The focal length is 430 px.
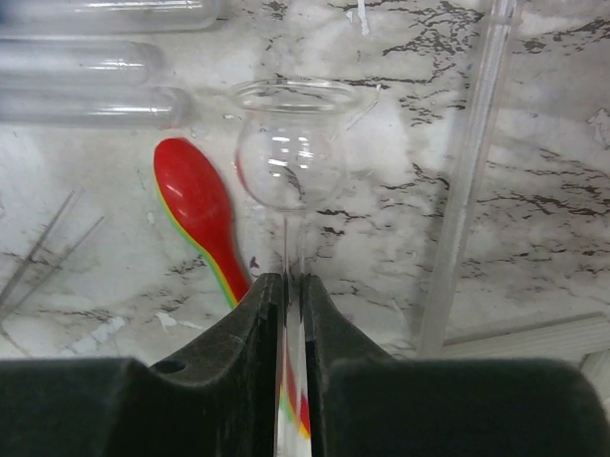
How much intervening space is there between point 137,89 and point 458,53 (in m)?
0.09

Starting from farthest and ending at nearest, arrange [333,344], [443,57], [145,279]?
1. [145,279]
2. [443,57]
3. [333,344]

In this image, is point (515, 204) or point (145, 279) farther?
point (145, 279)

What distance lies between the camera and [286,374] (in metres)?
0.17

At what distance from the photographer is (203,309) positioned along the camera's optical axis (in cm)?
16.4

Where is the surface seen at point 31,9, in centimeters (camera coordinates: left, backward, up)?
(7.9, -12.5, 6.4)

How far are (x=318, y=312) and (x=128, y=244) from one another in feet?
0.28

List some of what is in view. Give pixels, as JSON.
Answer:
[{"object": "clear bulb-tipped glass tube", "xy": [289, 156]}]

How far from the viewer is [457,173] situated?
0.424 feet

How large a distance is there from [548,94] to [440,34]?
0.03 m

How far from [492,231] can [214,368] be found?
10.0 centimetres

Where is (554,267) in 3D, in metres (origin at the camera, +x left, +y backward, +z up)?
(-0.080, -0.138, -0.013)

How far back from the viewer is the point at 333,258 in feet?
0.48

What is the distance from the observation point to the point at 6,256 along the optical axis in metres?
0.17

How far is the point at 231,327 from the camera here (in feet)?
0.32

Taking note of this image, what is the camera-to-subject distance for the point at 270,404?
10.5cm

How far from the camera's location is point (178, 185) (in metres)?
0.13

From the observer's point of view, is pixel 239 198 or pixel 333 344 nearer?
pixel 333 344
